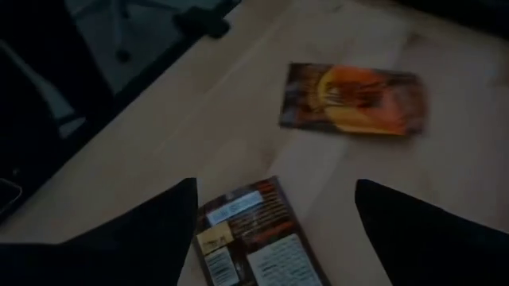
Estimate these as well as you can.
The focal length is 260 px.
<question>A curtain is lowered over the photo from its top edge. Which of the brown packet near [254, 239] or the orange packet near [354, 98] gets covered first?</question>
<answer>the orange packet</answer>
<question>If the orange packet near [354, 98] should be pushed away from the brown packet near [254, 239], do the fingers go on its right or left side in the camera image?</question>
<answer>left</answer>
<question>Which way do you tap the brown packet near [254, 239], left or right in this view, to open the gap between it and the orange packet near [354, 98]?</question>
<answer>left</answer>
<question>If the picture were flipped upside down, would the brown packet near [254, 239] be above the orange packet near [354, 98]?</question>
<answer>yes</answer>
